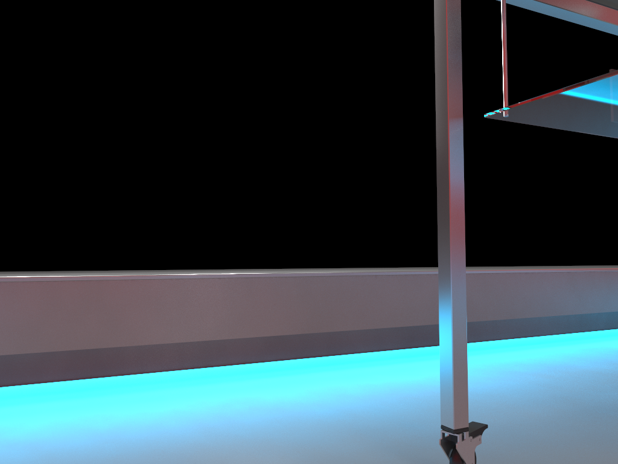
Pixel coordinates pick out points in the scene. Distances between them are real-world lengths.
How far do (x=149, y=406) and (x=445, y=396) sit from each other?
2.04ft

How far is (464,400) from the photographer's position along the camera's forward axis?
67 centimetres

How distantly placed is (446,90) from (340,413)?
615mm

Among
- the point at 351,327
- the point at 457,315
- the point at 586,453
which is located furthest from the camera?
the point at 351,327

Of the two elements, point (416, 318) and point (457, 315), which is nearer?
point (457, 315)

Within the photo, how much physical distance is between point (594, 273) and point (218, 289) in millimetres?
1342

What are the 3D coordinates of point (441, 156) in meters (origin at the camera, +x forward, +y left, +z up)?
(0.69, -0.17, 0.10)

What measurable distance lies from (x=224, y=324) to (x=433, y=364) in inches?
23.2

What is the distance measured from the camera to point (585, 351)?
1.65 metres

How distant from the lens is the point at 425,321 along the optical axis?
59.7 inches

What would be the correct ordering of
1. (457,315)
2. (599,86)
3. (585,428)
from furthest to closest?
1. (585,428)
2. (457,315)
3. (599,86)

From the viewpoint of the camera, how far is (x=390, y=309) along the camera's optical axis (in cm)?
146

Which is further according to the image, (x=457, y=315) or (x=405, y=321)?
(x=405, y=321)

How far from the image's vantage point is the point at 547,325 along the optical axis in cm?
202

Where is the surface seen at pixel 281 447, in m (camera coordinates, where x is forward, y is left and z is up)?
(0.81, 0.04, -0.33)

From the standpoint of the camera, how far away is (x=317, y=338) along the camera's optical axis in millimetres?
1583

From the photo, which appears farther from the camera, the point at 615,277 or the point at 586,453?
the point at 615,277

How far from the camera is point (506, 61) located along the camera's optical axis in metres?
0.72

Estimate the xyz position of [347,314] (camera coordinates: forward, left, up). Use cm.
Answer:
(140, -10, -22)

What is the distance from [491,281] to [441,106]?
107 centimetres

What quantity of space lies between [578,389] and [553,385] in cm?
5

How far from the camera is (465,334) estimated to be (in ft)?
2.20

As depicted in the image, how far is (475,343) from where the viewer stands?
182cm
